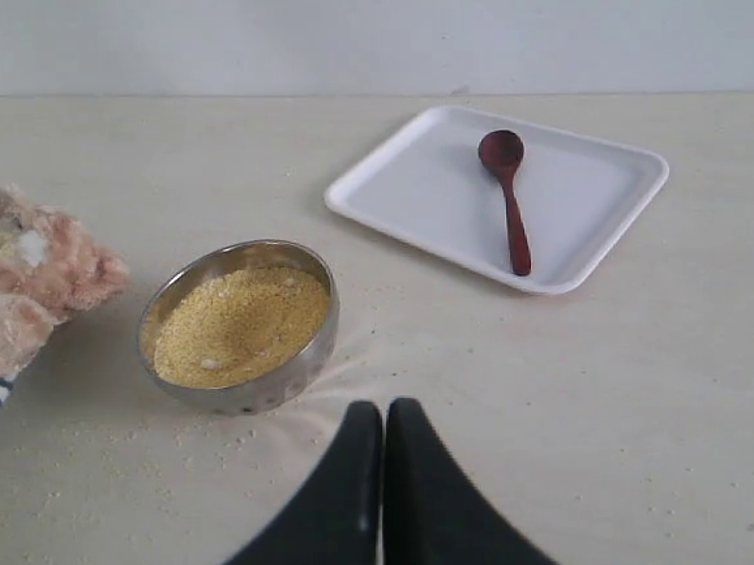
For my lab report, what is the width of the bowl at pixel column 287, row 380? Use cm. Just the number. 13.5
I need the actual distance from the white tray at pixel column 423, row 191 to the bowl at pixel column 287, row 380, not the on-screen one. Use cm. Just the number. 26.2
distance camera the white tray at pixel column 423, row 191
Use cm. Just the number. 59.8
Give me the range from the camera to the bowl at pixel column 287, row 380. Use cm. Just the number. 40.0
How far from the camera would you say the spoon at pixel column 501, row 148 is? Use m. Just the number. 0.600
